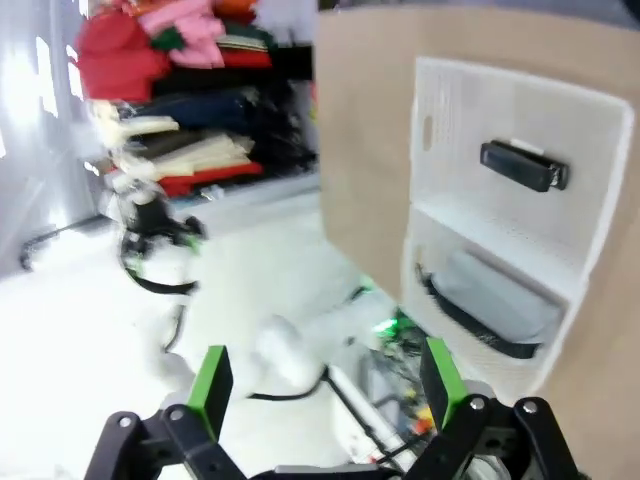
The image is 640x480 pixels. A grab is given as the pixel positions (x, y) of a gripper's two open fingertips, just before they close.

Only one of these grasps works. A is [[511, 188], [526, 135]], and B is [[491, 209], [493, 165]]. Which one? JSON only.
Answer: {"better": "A", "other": "finger_hits_object"}

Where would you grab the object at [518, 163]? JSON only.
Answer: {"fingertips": [[509, 182], [539, 146]]}

